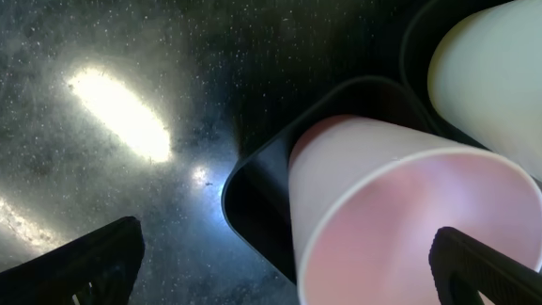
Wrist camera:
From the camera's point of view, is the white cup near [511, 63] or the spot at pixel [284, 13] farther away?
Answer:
It's the spot at pixel [284, 13].
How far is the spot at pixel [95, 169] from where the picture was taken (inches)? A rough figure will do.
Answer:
That's 6 in.
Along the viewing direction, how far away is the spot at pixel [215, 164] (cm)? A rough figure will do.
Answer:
Depth: 17 cm.
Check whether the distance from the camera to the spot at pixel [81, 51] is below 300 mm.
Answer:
Yes.
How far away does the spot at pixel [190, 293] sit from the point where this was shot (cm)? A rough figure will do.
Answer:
20 cm, roughly.
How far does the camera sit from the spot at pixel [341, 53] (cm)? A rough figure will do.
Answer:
The spot at pixel [341, 53] sits about 17 cm away.
